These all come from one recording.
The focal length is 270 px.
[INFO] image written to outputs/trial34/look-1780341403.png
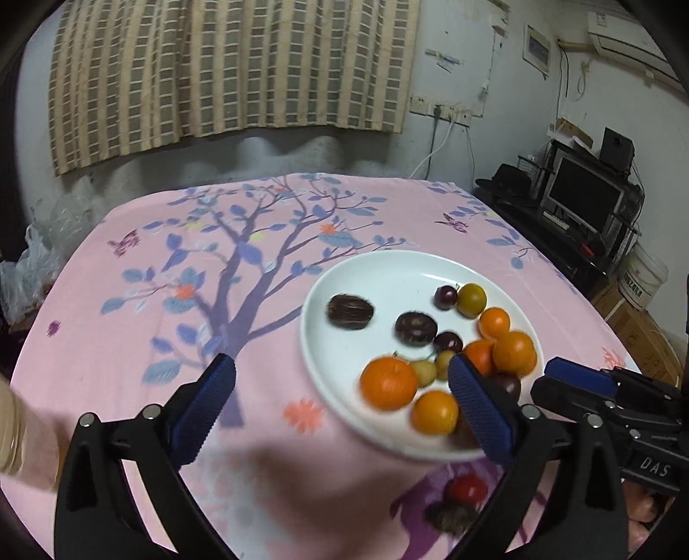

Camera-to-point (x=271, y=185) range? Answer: 518 mm.
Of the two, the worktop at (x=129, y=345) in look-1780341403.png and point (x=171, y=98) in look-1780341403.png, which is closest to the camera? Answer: The worktop at (x=129, y=345) in look-1780341403.png.
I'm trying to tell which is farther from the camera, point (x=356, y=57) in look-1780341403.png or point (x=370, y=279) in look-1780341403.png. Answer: Point (x=356, y=57) in look-1780341403.png.
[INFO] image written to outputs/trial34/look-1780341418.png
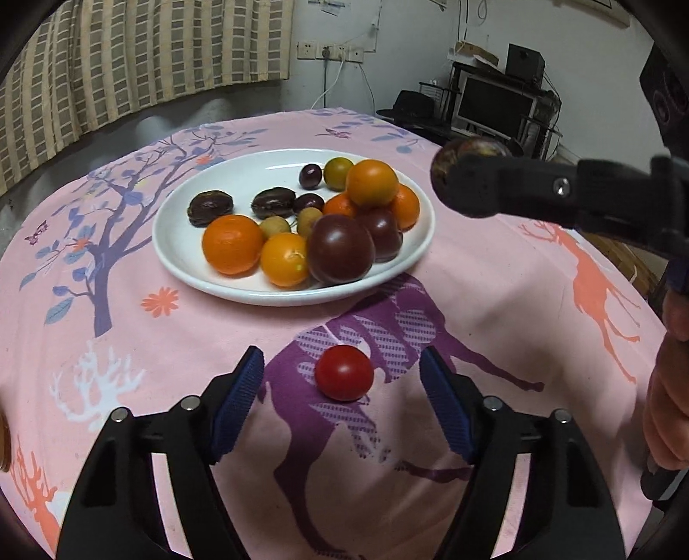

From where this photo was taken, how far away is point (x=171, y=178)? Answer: 311 mm.
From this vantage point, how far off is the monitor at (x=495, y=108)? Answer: 985 mm.
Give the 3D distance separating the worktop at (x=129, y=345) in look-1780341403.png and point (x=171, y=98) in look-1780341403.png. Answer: 729 mm.
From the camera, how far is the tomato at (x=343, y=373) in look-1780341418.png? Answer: 126 mm.
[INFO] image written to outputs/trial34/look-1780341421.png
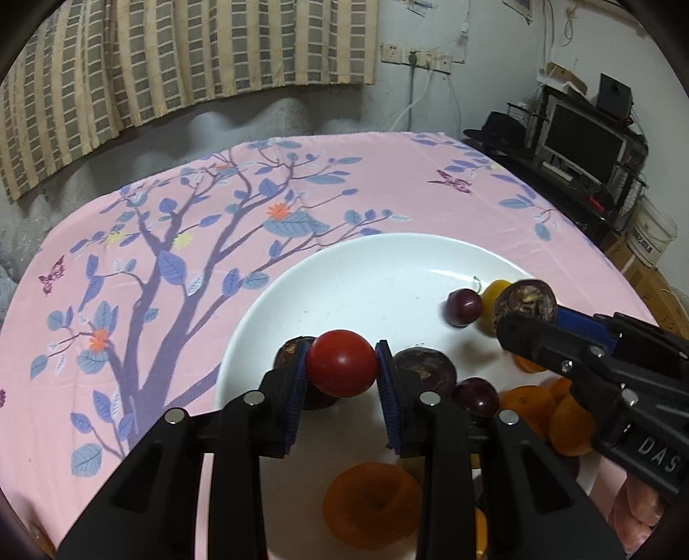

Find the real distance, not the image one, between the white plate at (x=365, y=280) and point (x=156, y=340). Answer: 174 mm.
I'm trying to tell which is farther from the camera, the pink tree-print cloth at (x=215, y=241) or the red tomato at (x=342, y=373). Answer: The pink tree-print cloth.
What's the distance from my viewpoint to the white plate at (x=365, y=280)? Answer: 201 mm.
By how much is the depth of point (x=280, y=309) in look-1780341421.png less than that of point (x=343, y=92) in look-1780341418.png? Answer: 838 mm.
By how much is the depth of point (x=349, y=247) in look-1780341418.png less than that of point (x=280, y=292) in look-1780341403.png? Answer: 162 mm.
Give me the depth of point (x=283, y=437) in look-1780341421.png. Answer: 68 mm.
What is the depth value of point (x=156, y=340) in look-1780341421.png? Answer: 168 mm.
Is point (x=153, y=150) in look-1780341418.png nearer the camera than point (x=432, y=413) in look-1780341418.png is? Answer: No.
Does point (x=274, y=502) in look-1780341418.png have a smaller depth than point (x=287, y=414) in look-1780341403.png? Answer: Yes.
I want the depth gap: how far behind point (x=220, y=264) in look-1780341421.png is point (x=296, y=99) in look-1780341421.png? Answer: 495 mm.
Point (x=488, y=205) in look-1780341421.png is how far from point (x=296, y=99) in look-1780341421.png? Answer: 738 mm.
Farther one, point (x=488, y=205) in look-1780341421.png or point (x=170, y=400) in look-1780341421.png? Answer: Point (x=488, y=205) in look-1780341421.png.
